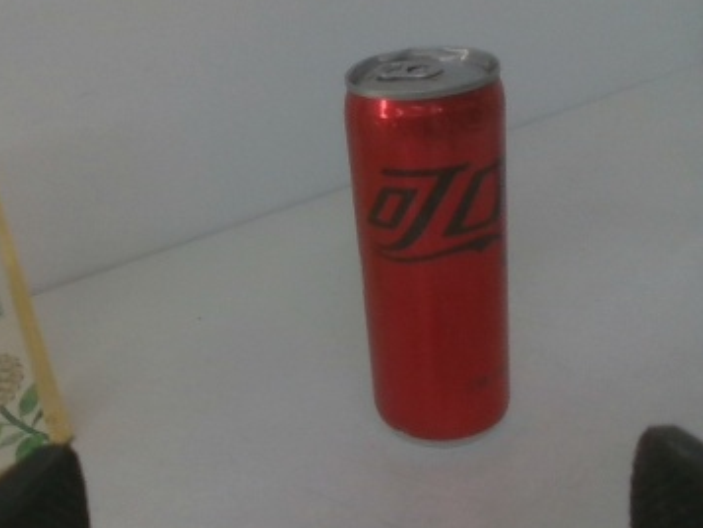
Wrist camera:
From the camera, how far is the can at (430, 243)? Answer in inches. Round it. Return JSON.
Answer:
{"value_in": 12}
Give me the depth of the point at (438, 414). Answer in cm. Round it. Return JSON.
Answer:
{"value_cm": 35}
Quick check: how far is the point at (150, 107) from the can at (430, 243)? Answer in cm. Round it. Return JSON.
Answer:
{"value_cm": 28}
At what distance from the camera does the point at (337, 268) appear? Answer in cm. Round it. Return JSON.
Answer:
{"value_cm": 52}
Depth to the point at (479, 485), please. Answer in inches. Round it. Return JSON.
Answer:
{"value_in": 13}
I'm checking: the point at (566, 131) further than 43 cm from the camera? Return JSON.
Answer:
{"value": true}
